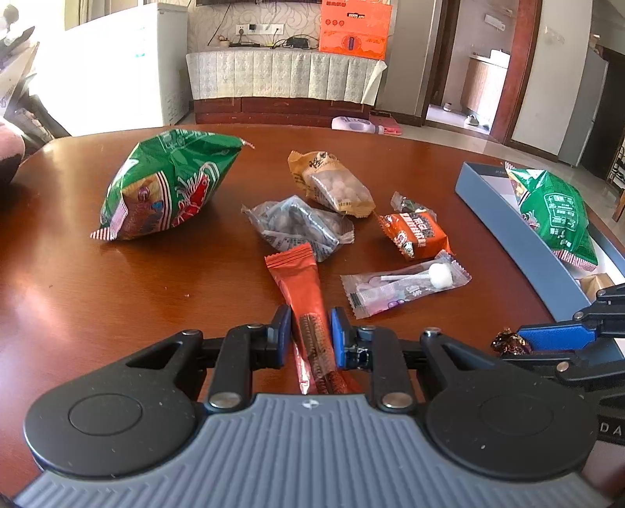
Find the distance between the spot at pixel (484, 182) and the camera. Use cm.
27 centimetres
How far into the scene is the spot at pixel (351, 122), counting from the camera, in cm?
165 centimetres
What's the camera depth reading for the spot at pixel (320, 52), in cm?
148 centimetres
Estimate how far from the lens the spot at pixel (392, 93) is. Use cm.
196 centimetres
From this vantage point, how far off is the spot at pixel (401, 45), in cm?
171 centimetres
How much is the distance from the spot at pixel (259, 43) to the spot at pixel (320, 52), in cm?
59 centimetres
The spot at pixel (259, 43) — depth, in cm?
174 centimetres
i need the depth for the spot at pixel (522, 147)
Use cm.
221 centimetres
